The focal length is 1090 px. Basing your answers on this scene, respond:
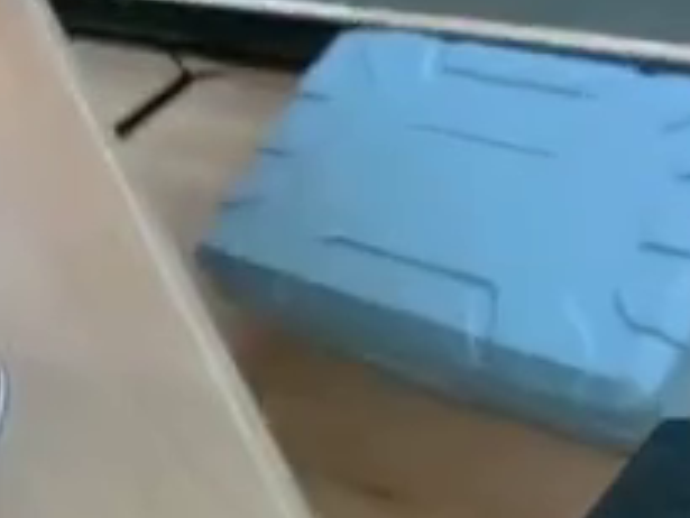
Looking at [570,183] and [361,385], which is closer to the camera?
[570,183]

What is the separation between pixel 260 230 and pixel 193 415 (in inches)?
7.00

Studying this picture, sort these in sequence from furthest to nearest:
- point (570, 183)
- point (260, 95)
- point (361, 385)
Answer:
point (260, 95) > point (361, 385) > point (570, 183)

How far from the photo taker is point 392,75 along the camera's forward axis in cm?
41.4

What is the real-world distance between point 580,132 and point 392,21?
0.535 ft

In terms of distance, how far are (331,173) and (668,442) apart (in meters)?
0.312

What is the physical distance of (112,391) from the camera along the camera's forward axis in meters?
0.248

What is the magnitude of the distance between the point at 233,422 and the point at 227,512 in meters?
0.019

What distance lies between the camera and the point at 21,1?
37.4 cm

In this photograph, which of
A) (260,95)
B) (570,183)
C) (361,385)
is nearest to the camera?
(570,183)

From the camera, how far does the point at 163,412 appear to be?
23.6 cm

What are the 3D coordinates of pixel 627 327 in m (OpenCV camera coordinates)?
(0.081, 0.020, 0.304)

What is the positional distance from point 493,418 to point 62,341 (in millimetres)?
158

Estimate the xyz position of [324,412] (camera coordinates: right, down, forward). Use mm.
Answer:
(-5, 56, 412)

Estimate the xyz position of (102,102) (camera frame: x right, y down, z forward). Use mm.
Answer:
(-117, -79, 597)

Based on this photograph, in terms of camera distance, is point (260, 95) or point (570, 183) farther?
point (260, 95)

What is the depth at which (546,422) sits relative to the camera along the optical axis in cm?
33.9

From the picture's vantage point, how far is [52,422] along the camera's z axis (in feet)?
0.829

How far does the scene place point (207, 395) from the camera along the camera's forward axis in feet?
0.758

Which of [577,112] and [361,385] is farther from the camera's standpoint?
[361,385]

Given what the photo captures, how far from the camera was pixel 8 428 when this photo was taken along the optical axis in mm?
259

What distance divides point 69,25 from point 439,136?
0.328 metres

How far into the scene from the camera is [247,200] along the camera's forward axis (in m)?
0.416
